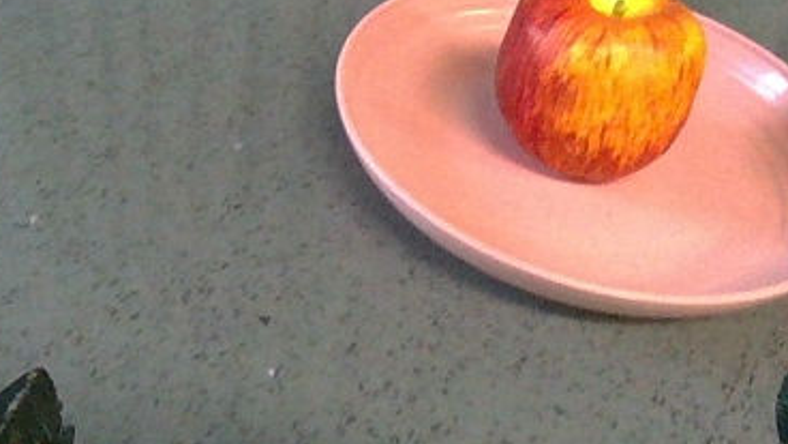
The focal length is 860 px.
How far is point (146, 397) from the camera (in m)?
0.24
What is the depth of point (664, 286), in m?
0.28
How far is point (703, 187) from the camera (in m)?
0.32
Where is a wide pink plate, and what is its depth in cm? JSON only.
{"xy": [759, 200], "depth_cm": 31.7}
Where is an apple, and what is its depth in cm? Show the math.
Location: (600, 50)
Edge pixels: (503, 38), (688, 112)
Span in pixels = √((688 - 503)² + (112 - 38)²) = 199 px
Real span ≈ 6.8 cm
Depth = focal length · real span / span in pixels = 860 · 6.8 / 199 = 29.4 cm
